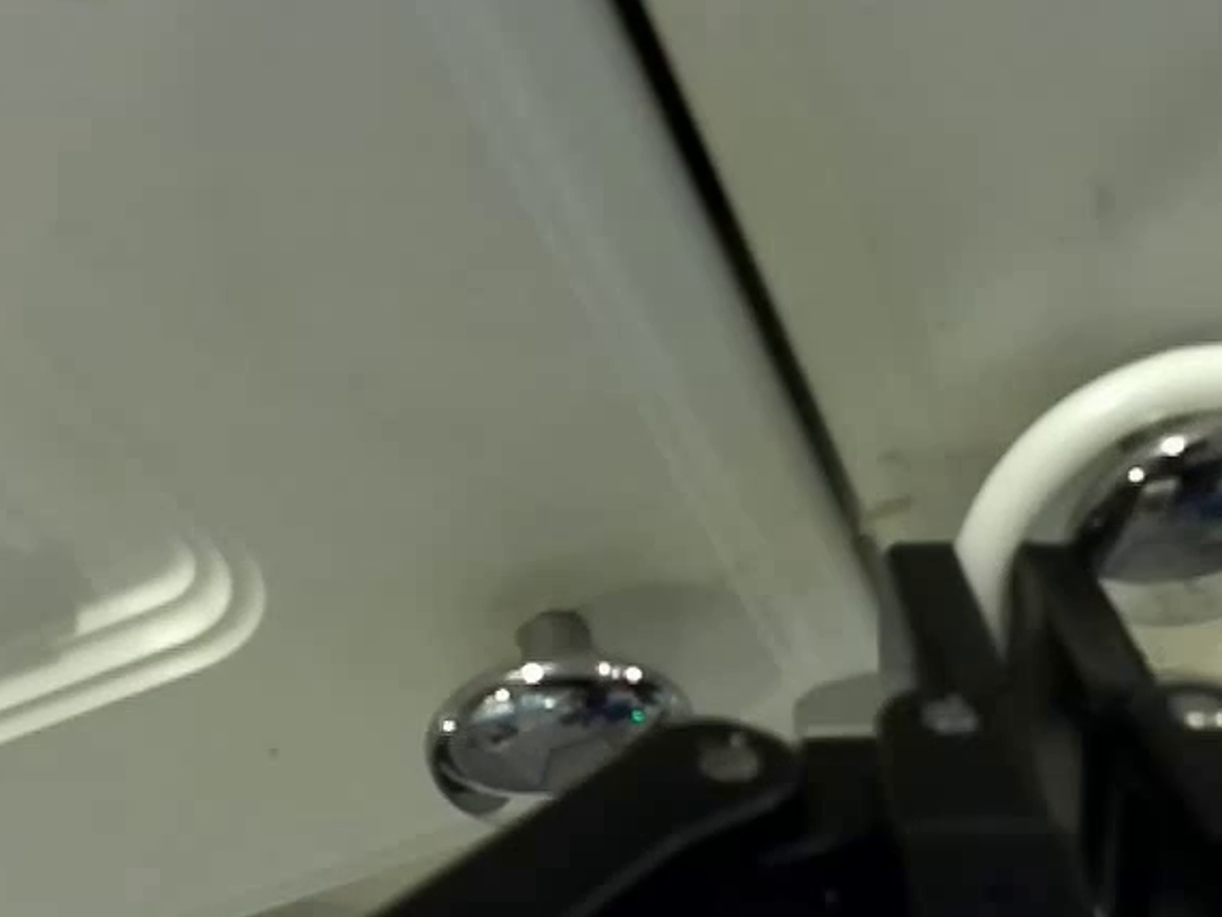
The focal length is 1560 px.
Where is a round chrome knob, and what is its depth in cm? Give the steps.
Location: (540, 721)
Opposite edges: (434, 776), (620, 659)
Size in pixels = √((620 - 434)² + (776 - 659)²) = 220 px
Real size ≈ 2.5 cm
Distance from the camera = focal length × real size / size in pixels = 1560 × 2.5 / 220 = 17.7 cm
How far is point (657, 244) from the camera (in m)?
0.157
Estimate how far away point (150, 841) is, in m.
0.206
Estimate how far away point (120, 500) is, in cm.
16.7
